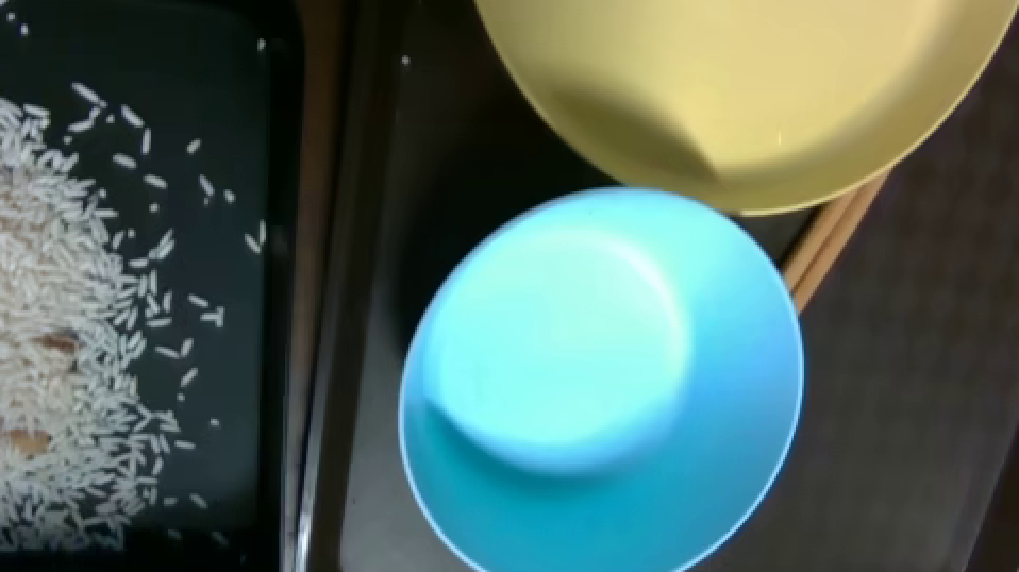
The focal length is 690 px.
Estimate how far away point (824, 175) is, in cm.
22.6
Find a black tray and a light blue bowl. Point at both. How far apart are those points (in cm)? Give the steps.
Black tray: pixel (960, 313), depth ≈ 26.5 cm
Light blue bowl: pixel (600, 383), depth ≈ 24.0 cm
Difference in the image plane ≈ 14.7 cm
Depth difference = 26.5 - 24.0 = 2.5 cm
Total distance = sqrt(difference in the image plane^2 + depth difference^2) = sqrt(14.7^2 + 2.5^2) = 14.9 cm
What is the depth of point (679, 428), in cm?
24.0
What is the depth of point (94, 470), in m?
0.215
